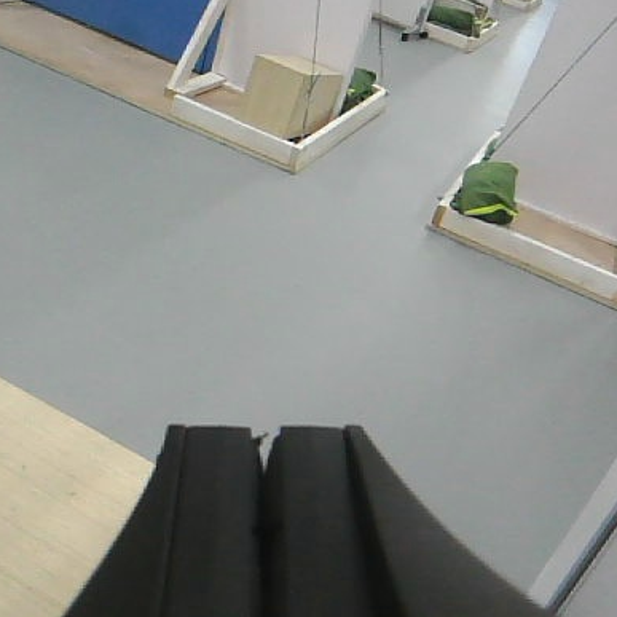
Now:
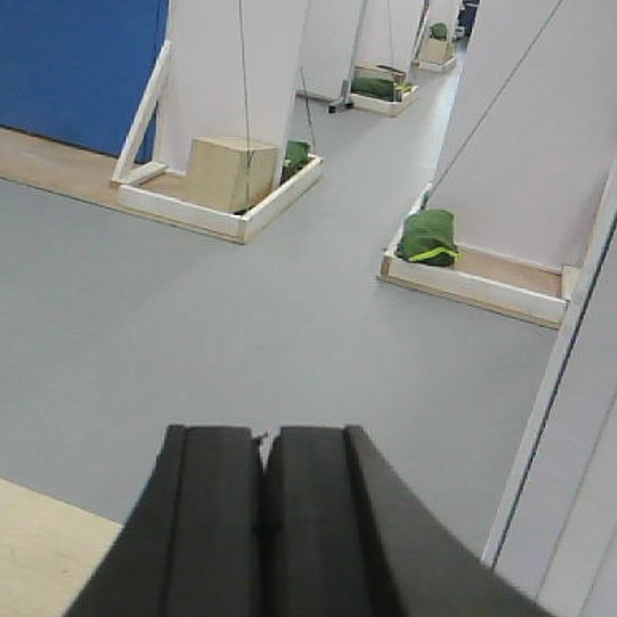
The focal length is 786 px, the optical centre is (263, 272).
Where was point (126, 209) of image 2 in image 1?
[178, 121]
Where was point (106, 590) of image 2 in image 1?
on the gripper
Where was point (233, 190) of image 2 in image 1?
[291, 115]
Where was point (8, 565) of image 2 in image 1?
[17, 479]
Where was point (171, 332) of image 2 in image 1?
[208, 258]
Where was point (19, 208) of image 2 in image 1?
[70, 105]
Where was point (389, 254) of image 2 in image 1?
[444, 204]
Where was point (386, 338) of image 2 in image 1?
[428, 293]
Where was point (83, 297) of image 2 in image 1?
[124, 209]
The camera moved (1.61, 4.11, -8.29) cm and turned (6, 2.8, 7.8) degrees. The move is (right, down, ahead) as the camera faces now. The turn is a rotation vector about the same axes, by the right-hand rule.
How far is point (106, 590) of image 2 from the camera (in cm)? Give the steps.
In image 1: it moves with the camera, so can't triangulate
Depth by eye ≈ 7.6 cm
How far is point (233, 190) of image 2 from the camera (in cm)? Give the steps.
In image 1: (291, 115)
Lens distortion: small
With the camera's turn undone = (291, 115) rotated by (-6, -2.8, -7.8) degrees = (237, 199)
Shift in y = 199 − 190 = 9 px, too small to triangulate
Depth by eye ≈ 287.9 cm
